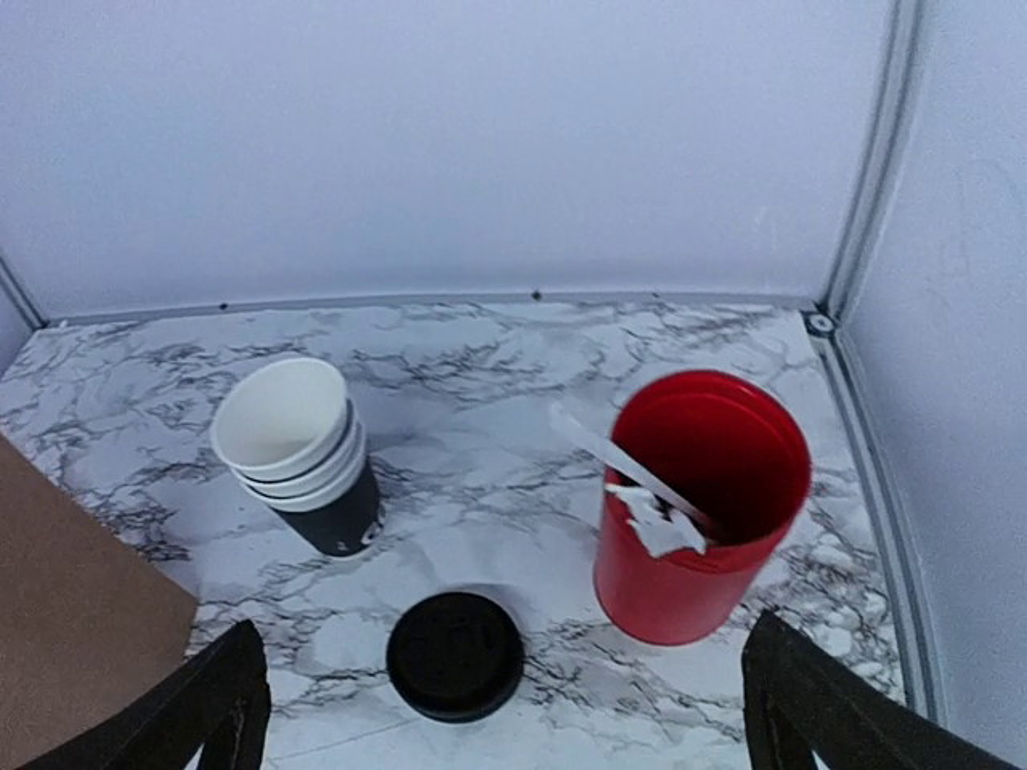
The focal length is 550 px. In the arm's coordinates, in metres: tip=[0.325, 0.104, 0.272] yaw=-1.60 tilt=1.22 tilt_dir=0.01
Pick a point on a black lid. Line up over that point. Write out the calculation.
Black lid: at (454, 658)
Spot straight below the gripper: (548, 763)
Error right in the image ≈ -0.054 m
Error up in the image ≈ 0.065 m
Image right, in the arm's axes = (cos(yaw), sin(yaw)) = (cos(-1.60), sin(-1.60)) = (-0.029, -1.000)
Image up, in the arm's axes = (-sin(yaw), cos(yaw)) = (1.000, -0.029)
Move = error right · image right + error up · image up = -0.054 · (-0.029, -1.000) + 0.065 · (1.000, -0.029) = (0.067, 0.052) m
Target = tip + move = (0.325, 0.104) + (0.067, 0.052) = (0.392, 0.156) m
Length of the move = √(0.067² + 0.052²) = 0.085 m
Already lined up (within 0.02 m)? 0.085 ≥ 0.02, so no
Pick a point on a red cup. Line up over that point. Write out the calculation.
Red cup: at (708, 432)
Spot straight below the gripper: (548, 763)
Error right in the image ≈ 0.106 m
Error up in the image ≈ 0.163 m
Image right, in the arm's axes = (cos(yaw), sin(yaw)) = (cos(-1.60), sin(-1.60)) = (-0.029, -1.000)
Image up, in the arm's axes = (-sin(yaw), cos(yaw)) = (1.000, -0.029)
Move = error right · image right + error up · image up = 0.106 · (-0.029, -1.000) + 0.163 · (1.000, -0.029) = (0.160, -0.111) m
Target = tip + move = (0.325, 0.104) + (0.160, -0.111) = (0.485, -0.007) m
Length of the move = √(0.160² + (-0.111)²) = 0.195 m
Already lined up (within 0.02 m)? 0.195 ≥ 0.02, so no
